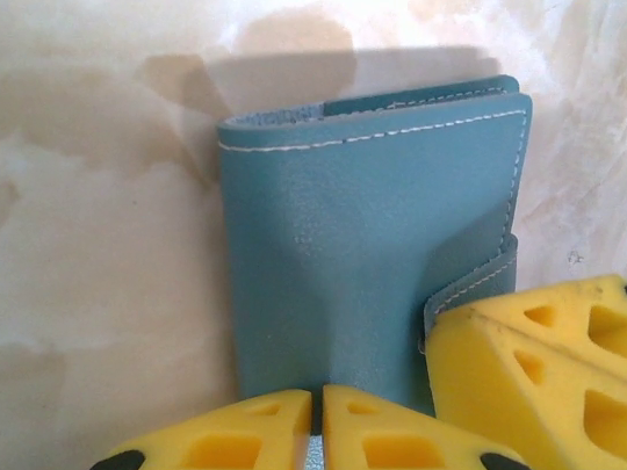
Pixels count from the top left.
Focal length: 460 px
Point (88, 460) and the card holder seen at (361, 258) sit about 2.3 inches from each other.
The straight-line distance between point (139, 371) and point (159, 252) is 0.8 inches.
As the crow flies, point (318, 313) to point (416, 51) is 2.3 inches.
